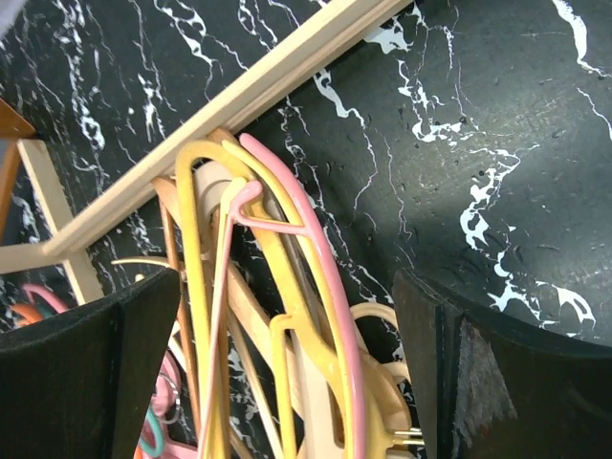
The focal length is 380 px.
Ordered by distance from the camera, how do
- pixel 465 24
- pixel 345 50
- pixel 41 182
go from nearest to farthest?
pixel 465 24
pixel 345 50
pixel 41 182

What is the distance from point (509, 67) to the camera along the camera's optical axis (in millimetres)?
230

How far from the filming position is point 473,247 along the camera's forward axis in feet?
0.826

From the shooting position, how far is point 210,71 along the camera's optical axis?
0.326m

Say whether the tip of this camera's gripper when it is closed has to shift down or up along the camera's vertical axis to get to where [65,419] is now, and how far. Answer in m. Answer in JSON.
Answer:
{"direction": "down", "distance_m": 0.021}

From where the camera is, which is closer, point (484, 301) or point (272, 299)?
point (484, 301)

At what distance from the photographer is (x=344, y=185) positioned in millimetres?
286

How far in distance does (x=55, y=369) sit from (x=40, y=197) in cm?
42.9

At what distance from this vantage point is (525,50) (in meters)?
0.225

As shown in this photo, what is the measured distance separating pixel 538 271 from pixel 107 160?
406 mm

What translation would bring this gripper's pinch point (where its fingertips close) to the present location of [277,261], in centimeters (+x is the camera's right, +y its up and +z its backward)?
(-1.1, -0.2, -10.4)

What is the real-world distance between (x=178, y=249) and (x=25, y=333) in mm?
272

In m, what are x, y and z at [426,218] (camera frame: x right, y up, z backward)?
(0.083, 0.010, -0.263)

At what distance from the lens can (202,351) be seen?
28.0cm

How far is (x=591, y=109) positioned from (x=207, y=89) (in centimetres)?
28.2

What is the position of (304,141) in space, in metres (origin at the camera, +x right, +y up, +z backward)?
(-0.002, 0.072, -0.296)

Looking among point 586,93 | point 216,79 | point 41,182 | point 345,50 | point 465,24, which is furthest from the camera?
point 41,182

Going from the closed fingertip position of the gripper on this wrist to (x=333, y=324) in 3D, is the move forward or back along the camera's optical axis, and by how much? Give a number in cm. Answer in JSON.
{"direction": "forward", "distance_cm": 7.2}

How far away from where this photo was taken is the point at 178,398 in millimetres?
391

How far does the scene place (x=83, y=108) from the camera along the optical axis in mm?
403

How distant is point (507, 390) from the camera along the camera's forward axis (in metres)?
0.071

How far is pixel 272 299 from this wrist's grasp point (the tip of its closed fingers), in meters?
0.184

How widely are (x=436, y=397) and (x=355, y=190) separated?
194mm

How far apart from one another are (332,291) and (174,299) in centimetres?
9.8

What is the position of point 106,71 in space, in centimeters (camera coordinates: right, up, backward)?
(-20.5, 16.6, -38.1)

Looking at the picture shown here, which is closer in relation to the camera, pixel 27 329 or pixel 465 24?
pixel 27 329

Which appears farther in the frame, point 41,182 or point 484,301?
point 41,182
